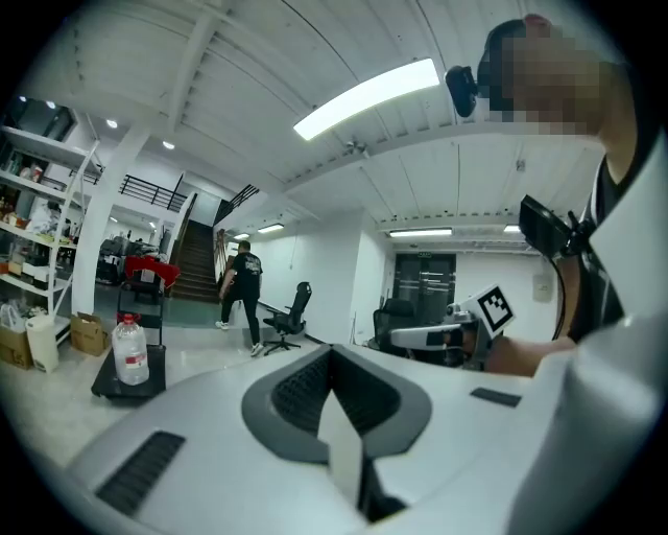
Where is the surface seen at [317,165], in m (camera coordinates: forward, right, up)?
(2.075, -0.202, 1.507)

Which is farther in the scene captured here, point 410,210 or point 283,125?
point 410,210

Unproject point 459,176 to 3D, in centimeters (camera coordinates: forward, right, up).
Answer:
(163.2, 176.5, 126.8)

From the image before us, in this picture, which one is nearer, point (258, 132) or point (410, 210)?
point (258, 132)

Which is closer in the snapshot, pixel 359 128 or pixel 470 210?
pixel 359 128

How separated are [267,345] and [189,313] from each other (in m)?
1.51

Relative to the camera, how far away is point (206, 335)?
1791mm

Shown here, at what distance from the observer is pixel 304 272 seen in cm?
370.0

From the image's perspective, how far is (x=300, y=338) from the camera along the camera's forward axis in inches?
122.15

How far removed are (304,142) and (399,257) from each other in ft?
14.47

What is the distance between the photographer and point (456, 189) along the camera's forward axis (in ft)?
6.22

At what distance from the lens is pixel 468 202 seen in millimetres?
2070

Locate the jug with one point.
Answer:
(130,354)

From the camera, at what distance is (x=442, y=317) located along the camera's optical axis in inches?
153.98

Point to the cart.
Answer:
(114, 390)

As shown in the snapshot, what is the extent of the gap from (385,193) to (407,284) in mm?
3217

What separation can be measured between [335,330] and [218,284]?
11.514 feet

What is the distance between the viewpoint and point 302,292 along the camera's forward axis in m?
2.31

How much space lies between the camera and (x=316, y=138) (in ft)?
5.20
